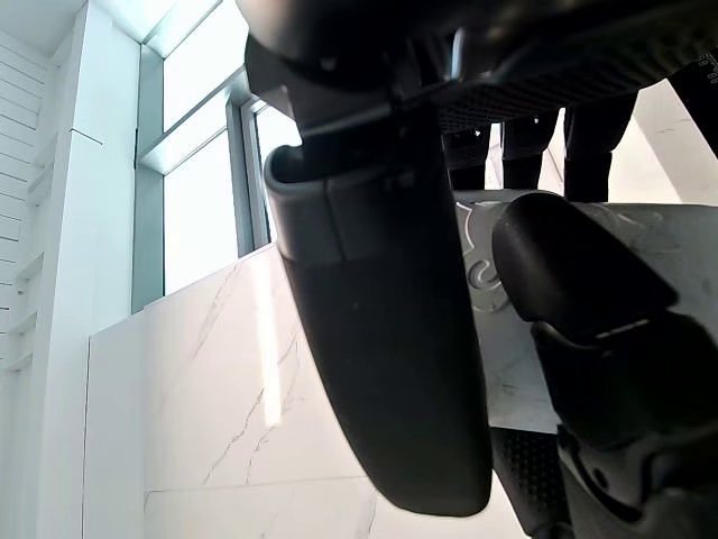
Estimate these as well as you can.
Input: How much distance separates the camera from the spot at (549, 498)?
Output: 3.6in
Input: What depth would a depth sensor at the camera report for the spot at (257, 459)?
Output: 30.0in
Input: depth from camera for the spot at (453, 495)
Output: 2.8in
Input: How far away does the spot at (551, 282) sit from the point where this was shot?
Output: 2.4in
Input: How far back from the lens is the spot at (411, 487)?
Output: 2.8in
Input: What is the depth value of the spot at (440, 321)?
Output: 2.2in
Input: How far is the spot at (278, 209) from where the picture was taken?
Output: 2.1in
